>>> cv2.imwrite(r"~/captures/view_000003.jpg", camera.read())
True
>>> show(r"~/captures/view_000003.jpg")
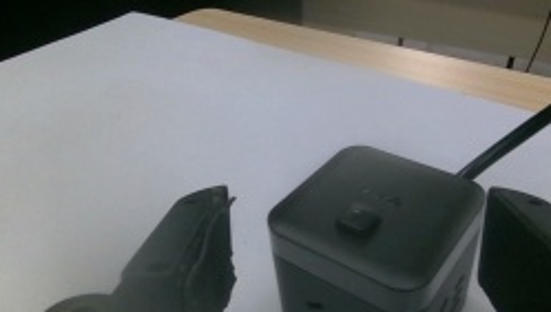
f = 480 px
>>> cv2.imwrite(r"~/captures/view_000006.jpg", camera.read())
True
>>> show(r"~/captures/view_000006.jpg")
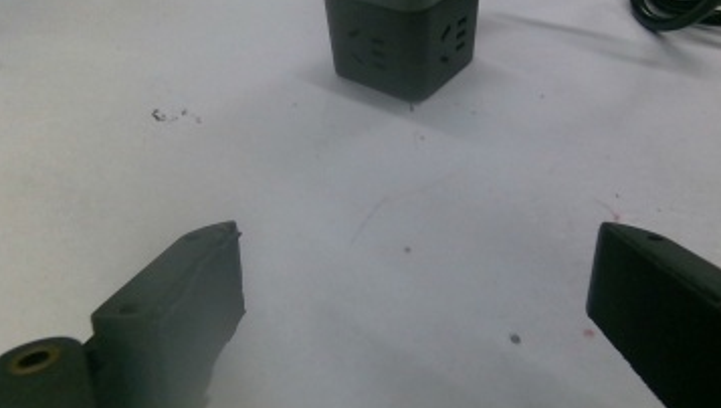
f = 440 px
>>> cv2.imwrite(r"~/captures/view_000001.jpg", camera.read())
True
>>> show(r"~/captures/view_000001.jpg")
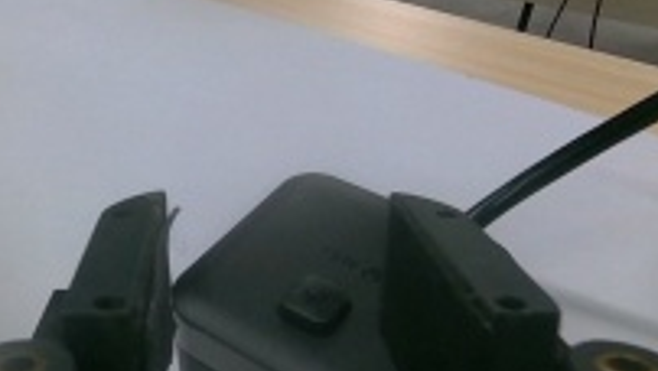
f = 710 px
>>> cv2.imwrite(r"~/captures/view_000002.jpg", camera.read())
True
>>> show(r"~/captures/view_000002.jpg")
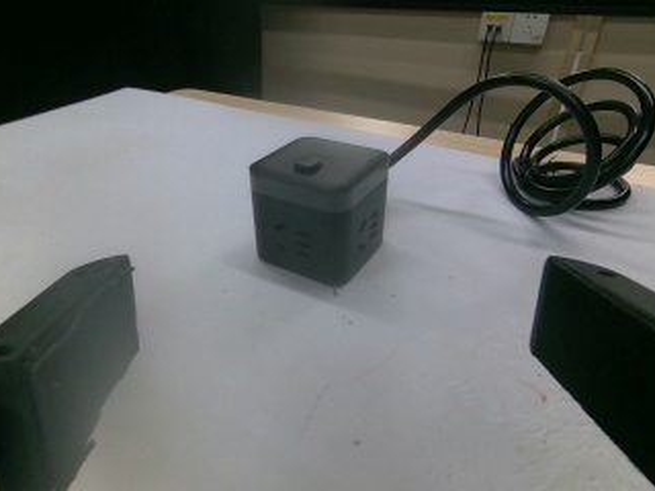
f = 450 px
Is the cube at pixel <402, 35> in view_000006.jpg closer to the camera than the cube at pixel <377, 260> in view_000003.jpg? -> no
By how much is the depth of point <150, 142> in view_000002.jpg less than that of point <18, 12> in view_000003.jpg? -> 10.0 inches
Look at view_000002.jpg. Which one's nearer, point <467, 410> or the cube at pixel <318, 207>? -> point <467, 410>
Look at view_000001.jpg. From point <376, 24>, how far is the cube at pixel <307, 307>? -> 11.9 inches
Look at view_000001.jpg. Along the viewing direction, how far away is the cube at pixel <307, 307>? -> 5.7 inches
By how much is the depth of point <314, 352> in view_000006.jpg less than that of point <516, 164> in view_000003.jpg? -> 5.1 inches
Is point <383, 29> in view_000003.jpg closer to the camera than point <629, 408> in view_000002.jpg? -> no
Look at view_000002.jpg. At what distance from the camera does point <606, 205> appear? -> 12.1 inches
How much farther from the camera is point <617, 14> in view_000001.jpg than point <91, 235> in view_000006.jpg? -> 46.9 inches
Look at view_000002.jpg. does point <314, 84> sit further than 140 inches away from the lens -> no
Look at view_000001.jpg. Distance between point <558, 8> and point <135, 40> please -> 47.0 inches
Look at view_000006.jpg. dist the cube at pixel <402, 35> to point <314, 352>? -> 5.4 inches
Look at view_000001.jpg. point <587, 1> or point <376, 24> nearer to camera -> point <376, 24>
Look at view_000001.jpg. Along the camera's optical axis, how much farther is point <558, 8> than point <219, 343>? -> 49.7 inches
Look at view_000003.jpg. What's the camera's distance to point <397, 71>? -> 16.4 inches
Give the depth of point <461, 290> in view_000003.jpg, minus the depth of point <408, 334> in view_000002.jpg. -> -1.5 inches
